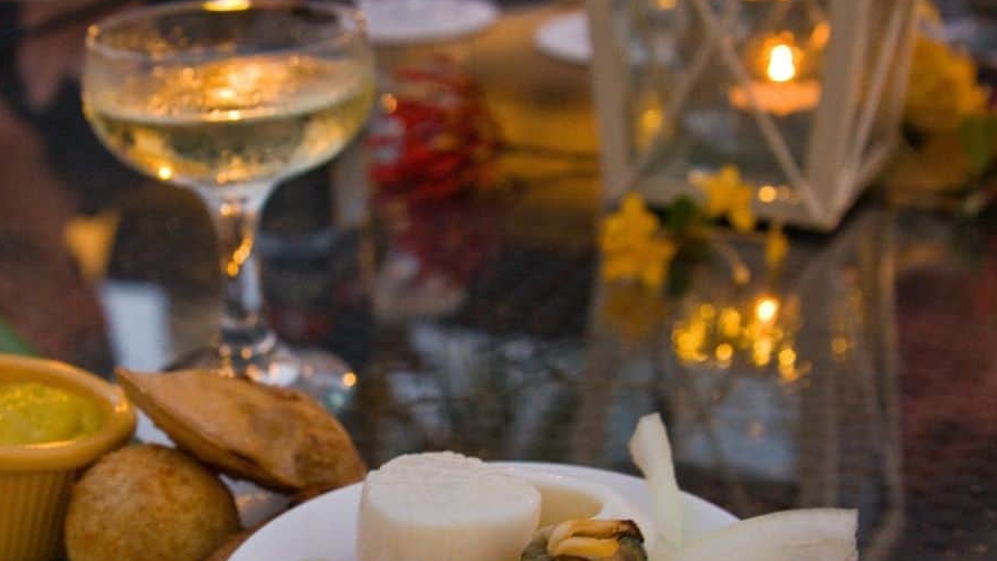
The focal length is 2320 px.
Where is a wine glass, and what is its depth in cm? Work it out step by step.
Pixel: (235, 138)
Edge pixels: (207, 1), (285, 383)
Span in the image = sqrt((285 - 207)^2 + (383 - 1)^2) = 390 px
Real span: about 12.1 cm
Distance from the camera = focal length * real span / span in the image = 2320 * 12.1 / 390 = 72.0 cm
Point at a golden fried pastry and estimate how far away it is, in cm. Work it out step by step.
Pixel: (247, 428)
Edge pixels: (117, 378), (363, 473)
Span in the image = sqrt((363 - 117)^2 + (473 - 378)^2) = 264 px
Real span: about 6.7 cm
Distance from the camera = focal length * real span / span in the image = 2320 * 6.7 / 264 = 58.9 cm
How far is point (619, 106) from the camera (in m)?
0.869
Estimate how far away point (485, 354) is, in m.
0.783
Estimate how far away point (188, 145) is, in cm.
70.8
